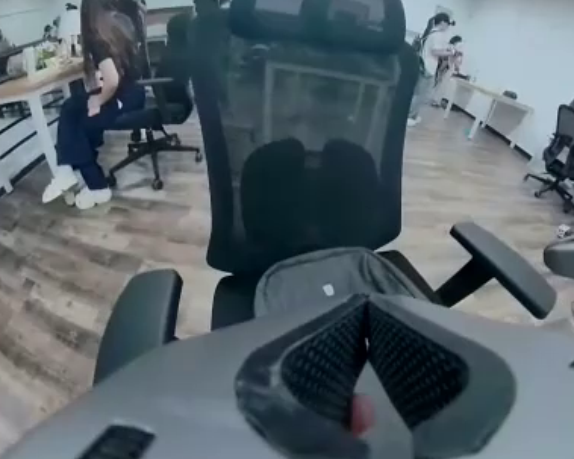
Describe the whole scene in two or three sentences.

This is an office-like room with white walls and a wood-look floor. A black mesh office chair with a dark backpack on its seat is close to the camera, behind the gripper's two dark textured fingers. A person with long hair sits at a desk on the left, and other people stand near a table in the background on the right.

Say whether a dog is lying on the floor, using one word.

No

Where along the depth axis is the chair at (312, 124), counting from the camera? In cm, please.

44.5 centimeters

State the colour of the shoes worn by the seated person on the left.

The shoes are white.

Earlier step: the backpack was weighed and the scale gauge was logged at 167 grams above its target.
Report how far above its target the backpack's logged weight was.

167 grams

